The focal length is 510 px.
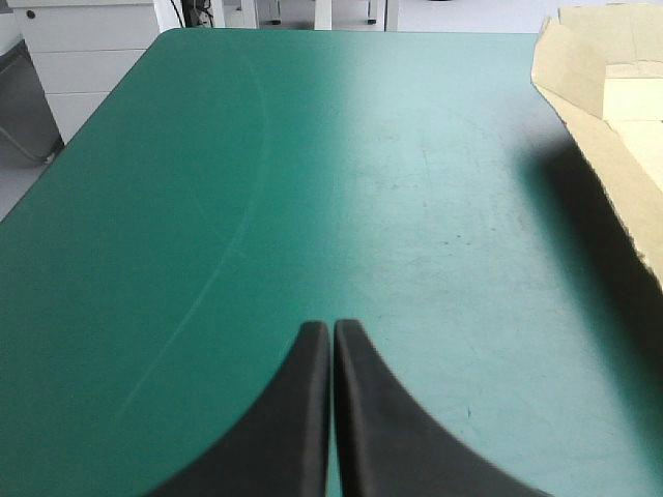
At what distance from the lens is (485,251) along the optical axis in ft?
1.278

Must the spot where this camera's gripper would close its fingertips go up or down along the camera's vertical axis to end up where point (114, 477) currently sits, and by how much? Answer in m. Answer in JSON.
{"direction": "down", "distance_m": 0.098}

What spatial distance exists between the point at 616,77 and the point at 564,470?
0.476 metres

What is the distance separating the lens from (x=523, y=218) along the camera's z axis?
418 millimetres

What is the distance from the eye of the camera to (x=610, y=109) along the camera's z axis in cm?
55.0

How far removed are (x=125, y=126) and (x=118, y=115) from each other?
1.12 inches

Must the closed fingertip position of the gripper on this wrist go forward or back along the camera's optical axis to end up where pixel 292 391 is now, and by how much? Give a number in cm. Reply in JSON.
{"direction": "back", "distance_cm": 3.5}

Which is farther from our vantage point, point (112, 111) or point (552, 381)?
point (112, 111)

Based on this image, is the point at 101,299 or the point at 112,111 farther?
the point at 112,111

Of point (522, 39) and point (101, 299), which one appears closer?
point (101, 299)

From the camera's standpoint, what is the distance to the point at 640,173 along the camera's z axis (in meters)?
0.449

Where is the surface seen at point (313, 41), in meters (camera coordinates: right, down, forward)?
(-0.019, -0.246, 0.698)

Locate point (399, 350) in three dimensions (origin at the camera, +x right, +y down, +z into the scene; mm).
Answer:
(45, 80, 321)

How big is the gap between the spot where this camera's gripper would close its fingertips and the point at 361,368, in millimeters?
28

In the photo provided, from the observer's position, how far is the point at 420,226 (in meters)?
0.411

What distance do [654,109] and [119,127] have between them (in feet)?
1.836

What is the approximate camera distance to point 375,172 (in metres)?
0.467

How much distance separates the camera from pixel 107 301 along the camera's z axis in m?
0.351

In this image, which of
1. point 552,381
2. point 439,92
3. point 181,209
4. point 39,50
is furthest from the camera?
point 39,50

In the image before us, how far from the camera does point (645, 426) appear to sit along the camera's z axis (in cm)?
28.4

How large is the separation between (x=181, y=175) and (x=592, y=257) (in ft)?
1.128

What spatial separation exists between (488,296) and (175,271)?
0.222m

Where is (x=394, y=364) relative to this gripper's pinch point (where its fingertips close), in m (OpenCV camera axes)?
(0.039, 0.055, 0.193)

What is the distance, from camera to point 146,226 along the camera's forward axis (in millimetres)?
411

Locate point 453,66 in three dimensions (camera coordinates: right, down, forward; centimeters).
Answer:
(15.5, -19.4, 63.7)

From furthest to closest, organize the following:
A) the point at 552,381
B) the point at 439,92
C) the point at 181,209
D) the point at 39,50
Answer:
the point at 39,50
the point at 439,92
the point at 181,209
the point at 552,381

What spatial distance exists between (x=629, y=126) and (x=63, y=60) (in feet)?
6.085
